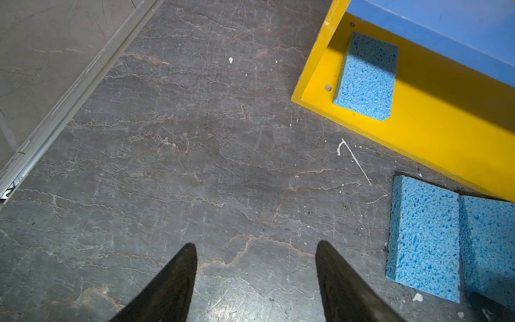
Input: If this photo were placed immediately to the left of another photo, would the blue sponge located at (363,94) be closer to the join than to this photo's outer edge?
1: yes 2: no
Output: 1
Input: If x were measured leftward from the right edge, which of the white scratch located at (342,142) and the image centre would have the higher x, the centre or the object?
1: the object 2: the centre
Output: 2
